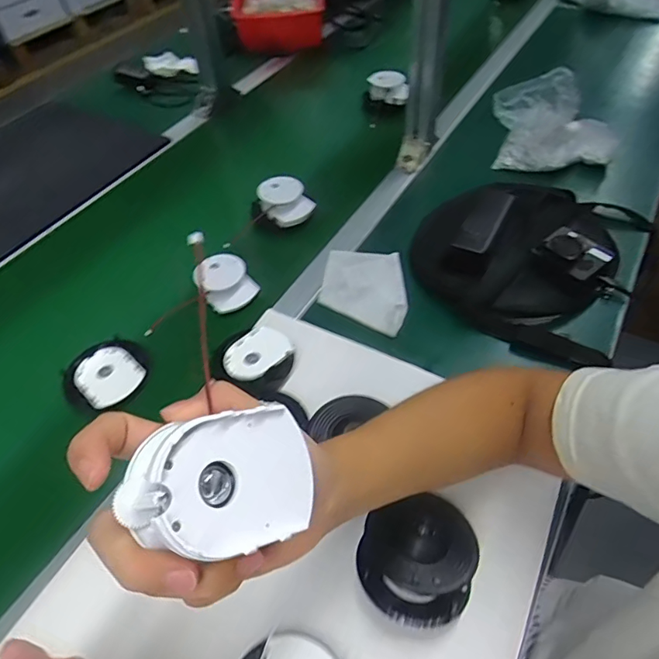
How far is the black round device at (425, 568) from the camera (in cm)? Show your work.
Edge pixels: (421, 494), (421, 628)
Real size ≈ 11.3 cm
Size in pixels = 628 − 494 = 134 px
Focal length ≈ 490 px
Distance = focal length × real size ÷ size in pixels = 490 × 11.3 ÷ 134 = 41.3 cm
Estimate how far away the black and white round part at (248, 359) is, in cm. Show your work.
Edge pixels: (219, 347), (287, 379)
Real size ≈ 8.7 cm
Size in pixels = √((287 − 219)² + (379 − 347)²) = 75 px
Distance = focal length × real size ÷ size in pixels = 490 × 8.7 ÷ 75 = 56.8 cm
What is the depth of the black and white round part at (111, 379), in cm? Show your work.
Edge pixels: (63, 375), (148, 375)
Real size ≈ 9.7 cm
Size in pixels = 148 − 63 = 85 px
Distance = focal length × real size ÷ size in pixels = 490 × 9.7 ÷ 85 = 55.9 cm
